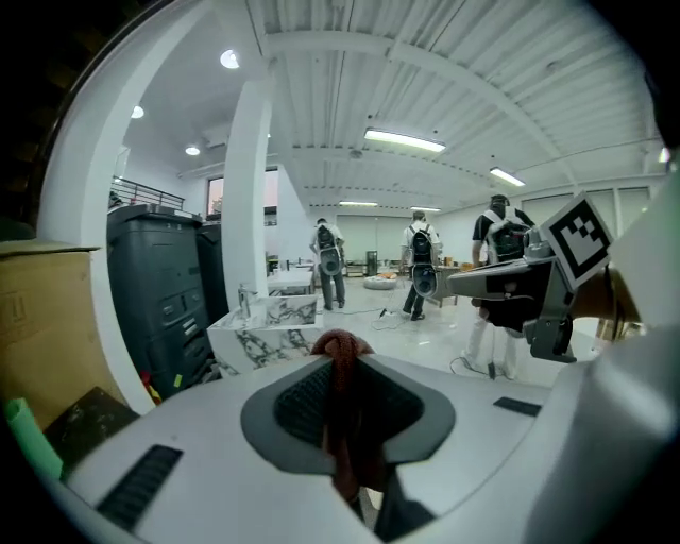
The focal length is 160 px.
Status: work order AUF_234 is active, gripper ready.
Depth of the spot at pixel (333, 198) from the viewer in m?
4.89

Depth order question: does the spot at pixel (437, 163) come after the spot at pixel (253, 270) going away from the camera?
Yes.

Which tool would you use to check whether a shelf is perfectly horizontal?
A spirit level

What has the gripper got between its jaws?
It is holding a piece of reddish-brown, fabric-like material.

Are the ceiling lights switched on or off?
Switched on

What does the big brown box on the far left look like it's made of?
It looks like it is made of cardboard.

Find the depth of the hall @ (421, 266). Report lengths in m.
2.15

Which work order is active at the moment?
The active work order is AUF_234.

Depth estimate for the spot at pixel (347, 251), please. Report lengths in m.
6.15

